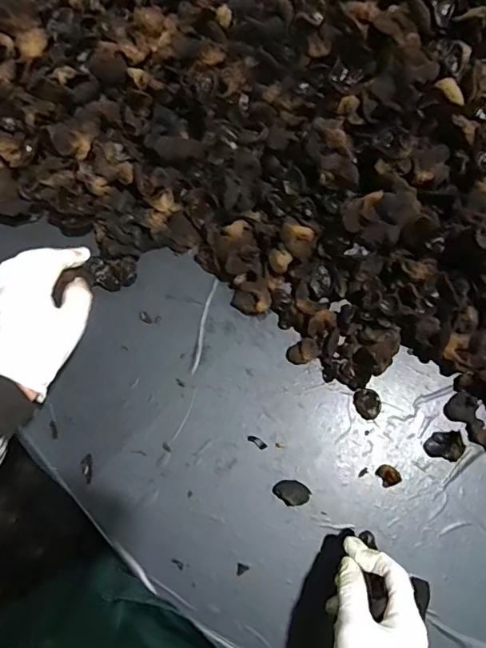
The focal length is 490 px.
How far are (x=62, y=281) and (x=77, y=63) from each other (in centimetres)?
24.6

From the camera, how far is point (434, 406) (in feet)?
1.69

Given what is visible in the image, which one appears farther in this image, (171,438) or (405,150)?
(171,438)

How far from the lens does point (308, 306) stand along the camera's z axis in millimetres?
519

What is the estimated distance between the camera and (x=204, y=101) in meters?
0.52

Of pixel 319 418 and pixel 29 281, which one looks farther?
pixel 319 418

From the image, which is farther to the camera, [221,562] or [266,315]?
[266,315]

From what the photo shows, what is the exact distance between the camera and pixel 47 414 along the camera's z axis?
52.0 cm

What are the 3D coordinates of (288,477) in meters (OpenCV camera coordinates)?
(0.046, 0.155, 0.499)

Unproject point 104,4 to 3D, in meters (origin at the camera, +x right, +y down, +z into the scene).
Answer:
(-0.165, -0.379, 0.587)

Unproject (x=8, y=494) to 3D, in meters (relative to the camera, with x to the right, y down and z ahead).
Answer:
(-0.400, 0.290, 0.843)

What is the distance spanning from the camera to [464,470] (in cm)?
50.1

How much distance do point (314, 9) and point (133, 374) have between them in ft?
1.31

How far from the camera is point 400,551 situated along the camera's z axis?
0.48 meters

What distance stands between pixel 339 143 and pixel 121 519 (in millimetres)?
420

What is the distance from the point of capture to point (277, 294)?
535mm

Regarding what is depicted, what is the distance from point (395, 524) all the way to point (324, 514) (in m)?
0.07

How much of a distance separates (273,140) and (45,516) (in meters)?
0.74

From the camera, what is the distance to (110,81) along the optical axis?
55.6cm

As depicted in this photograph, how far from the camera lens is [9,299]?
1.498ft

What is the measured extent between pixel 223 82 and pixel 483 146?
25.2 cm
